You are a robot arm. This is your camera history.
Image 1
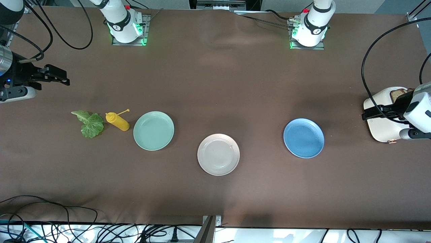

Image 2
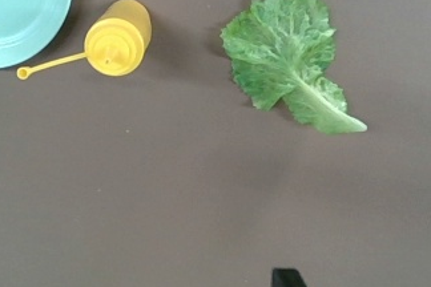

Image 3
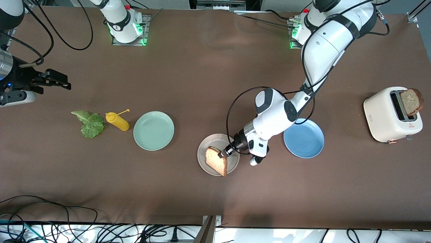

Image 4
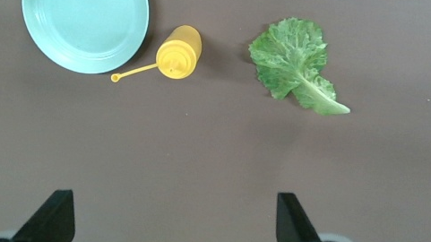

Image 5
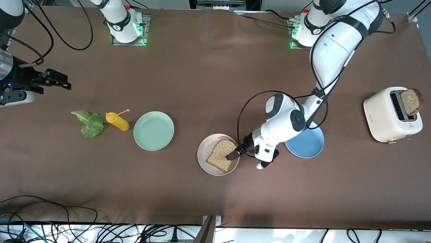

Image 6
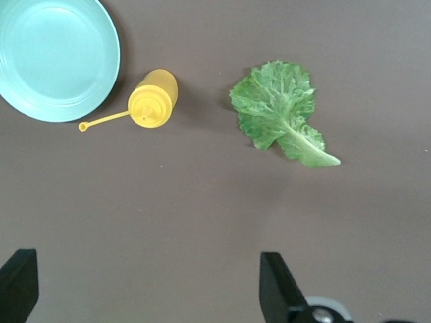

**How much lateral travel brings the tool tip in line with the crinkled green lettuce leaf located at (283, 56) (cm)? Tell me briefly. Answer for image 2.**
Should be 14.0 cm to the right.

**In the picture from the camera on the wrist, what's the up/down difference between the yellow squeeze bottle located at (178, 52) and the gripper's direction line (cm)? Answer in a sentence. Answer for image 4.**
It's 5.7 cm up.

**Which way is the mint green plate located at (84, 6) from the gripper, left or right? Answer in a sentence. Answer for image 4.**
I'm going with left.

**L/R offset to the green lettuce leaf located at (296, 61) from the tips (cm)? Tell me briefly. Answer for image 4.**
Around 15.7 cm to the right.

